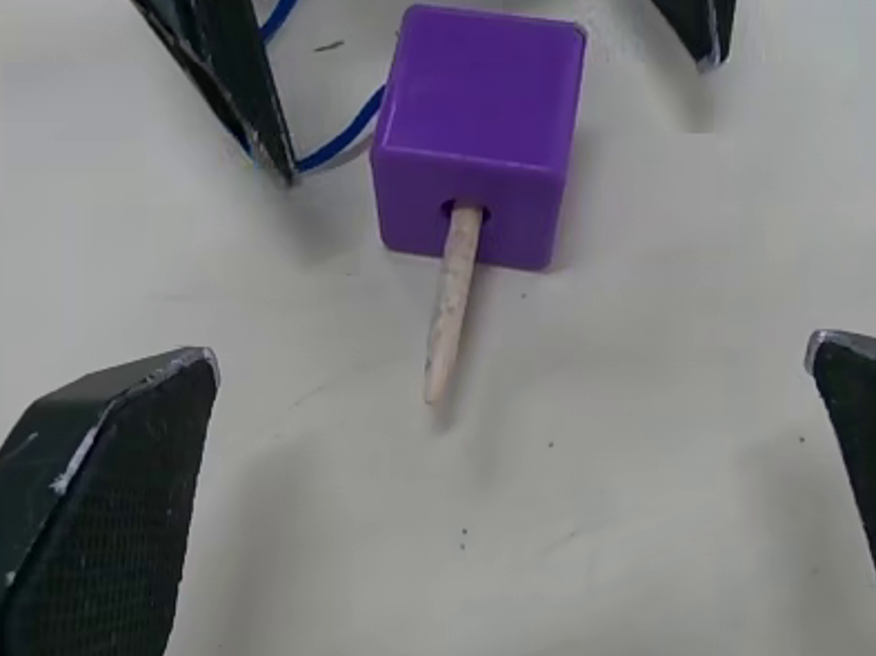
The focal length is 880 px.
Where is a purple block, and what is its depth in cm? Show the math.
Pixel: (483, 87)
Endpoints: (378, 121), (569, 150)
Size in the image = √((569 - 378)² + (150 - 121)²) = 193 px
Physical size ≈ 2.7 cm
Distance = focal length · physical size / size in the image = 880 · 2.7 / 193 = 12.3 cm
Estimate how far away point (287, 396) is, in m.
0.132
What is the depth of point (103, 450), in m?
0.070
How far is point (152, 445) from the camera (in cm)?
8.1
